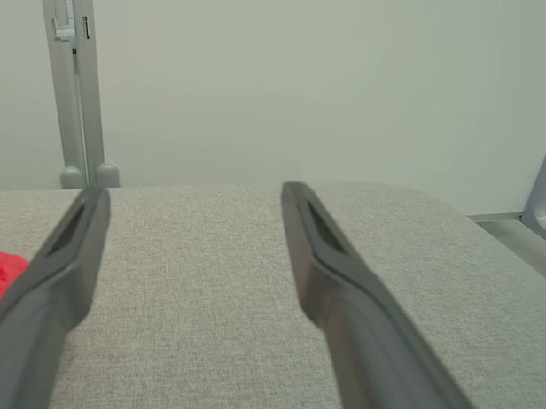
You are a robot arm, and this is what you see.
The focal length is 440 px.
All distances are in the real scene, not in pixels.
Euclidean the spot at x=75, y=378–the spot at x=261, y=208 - 22.7 centimeters
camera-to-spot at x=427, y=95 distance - 82.4 centimeters
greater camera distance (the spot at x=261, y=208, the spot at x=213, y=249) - the spot at x=261, y=208
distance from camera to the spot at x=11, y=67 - 58.7 centimeters
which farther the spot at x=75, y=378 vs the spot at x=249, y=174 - the spot at x=249, y=174
